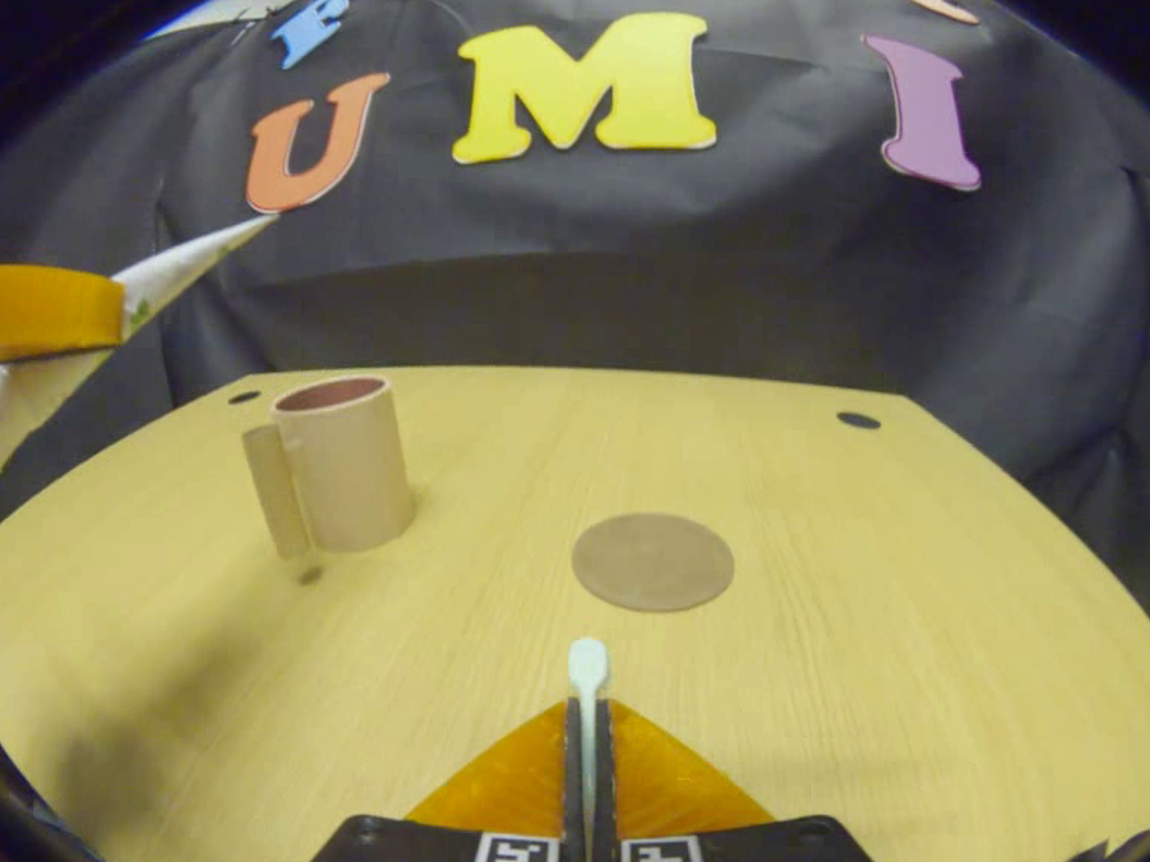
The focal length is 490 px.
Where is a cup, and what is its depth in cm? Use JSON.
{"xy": [325, 456], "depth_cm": 22.6}
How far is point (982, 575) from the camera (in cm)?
24.1
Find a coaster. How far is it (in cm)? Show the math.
Location: (649, 555)
Edge pixels: (573, 562), (732, 562)
Size in pixels = 732 - 573 = 159 px
True size ≈ 8.8 cm
Depth = focal length * true size / size in pixels = 490 * 8.8 / 159 = 27.1 cm
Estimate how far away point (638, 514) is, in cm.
30.3
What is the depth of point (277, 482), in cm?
19.2
